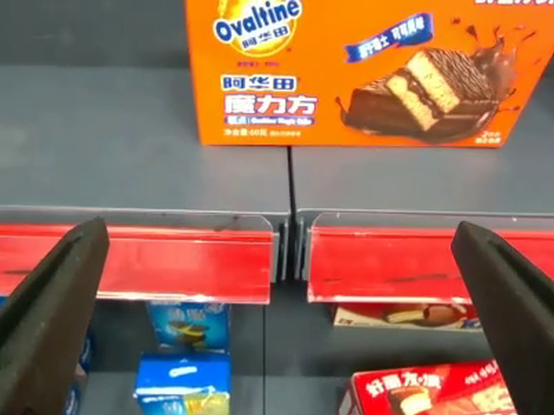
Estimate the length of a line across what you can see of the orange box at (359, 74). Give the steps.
Physical size ~ 17.7 cm
Opposite edges: (192, 74), (540, 74)
Apparent size = 540 - 192 = 348 px
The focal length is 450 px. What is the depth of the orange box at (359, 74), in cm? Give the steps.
Depth = focal length * physical size / apparent size = 450 * 17.7 / 348 = 22.9 cm
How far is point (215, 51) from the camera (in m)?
0.223
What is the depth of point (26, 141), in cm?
26.9
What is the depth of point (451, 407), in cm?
47.5
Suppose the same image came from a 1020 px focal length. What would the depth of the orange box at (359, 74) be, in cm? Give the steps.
Depth = focal length * physical size / apparent size = 1020 * 17.7 / 348 = 51.9 cm
